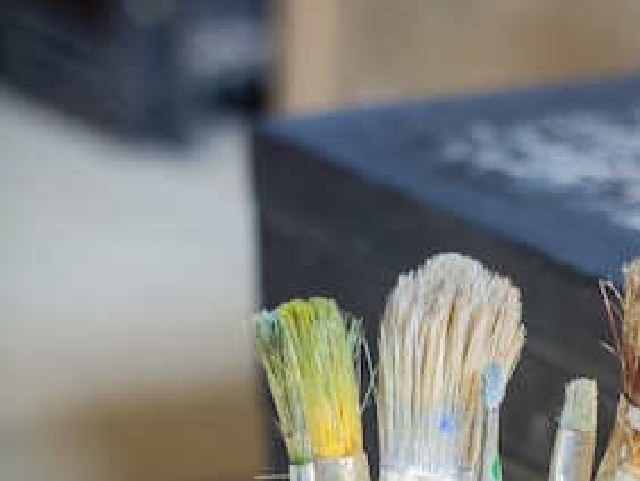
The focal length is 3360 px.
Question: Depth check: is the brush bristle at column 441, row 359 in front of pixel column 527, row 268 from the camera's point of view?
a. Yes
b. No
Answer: a

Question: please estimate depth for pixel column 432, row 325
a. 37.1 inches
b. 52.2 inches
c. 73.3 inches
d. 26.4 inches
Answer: a

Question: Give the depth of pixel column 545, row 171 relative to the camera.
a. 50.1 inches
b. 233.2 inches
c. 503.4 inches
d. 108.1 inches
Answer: a

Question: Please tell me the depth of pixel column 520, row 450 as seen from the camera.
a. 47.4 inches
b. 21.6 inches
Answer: a

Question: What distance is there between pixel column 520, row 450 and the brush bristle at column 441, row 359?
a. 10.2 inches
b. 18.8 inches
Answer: a

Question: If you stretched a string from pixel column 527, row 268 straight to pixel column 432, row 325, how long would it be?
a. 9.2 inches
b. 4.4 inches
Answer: a

